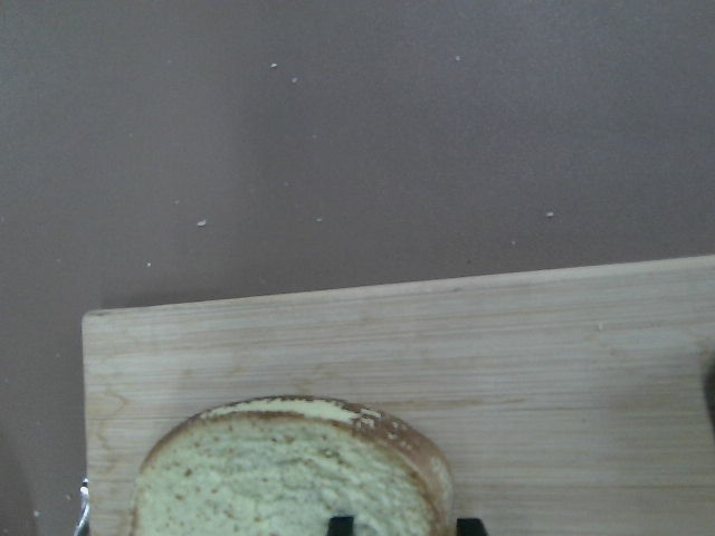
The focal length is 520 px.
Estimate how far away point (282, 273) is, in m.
0.199
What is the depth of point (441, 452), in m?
0.159
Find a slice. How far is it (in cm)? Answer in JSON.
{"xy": [280, 470], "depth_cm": 15.1}
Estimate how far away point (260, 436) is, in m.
0.154
